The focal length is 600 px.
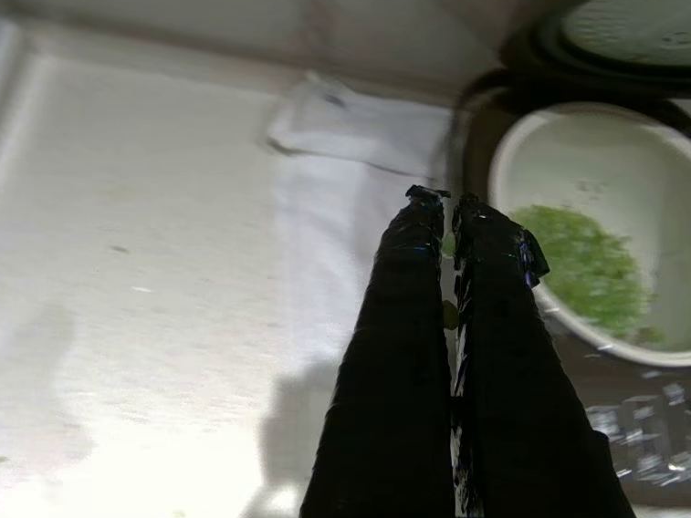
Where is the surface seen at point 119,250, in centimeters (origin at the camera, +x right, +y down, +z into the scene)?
(-20.0, -0.8, 54.5)

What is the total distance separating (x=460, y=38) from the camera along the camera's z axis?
0.619 meters

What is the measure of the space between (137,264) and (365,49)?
1.064 feet

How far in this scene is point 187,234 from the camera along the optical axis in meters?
0.566

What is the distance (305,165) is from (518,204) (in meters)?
0.219

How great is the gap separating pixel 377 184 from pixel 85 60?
32.7 cm

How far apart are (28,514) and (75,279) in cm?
18.7

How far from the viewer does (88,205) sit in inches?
22.04

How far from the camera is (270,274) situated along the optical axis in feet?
1.851

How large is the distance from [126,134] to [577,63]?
42.6cm

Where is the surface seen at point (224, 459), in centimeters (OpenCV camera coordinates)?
(-9.6, 16.0, 48.0)

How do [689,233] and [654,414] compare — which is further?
[689,233]

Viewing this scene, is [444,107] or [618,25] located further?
[444,107]

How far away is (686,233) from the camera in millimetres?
516

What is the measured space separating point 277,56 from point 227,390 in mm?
359

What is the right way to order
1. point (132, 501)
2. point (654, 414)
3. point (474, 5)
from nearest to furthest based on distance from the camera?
point (654, 414)
point (132, 501)
point (474, 5)

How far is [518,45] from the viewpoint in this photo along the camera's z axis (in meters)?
0.422

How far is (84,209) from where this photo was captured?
0.557 meters

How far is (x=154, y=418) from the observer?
0.484m

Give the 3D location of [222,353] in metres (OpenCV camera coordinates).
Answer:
(-0.105, 0.081, 0.519)

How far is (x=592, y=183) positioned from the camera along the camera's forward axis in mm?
557

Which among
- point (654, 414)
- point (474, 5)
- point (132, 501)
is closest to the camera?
point (654, 414)
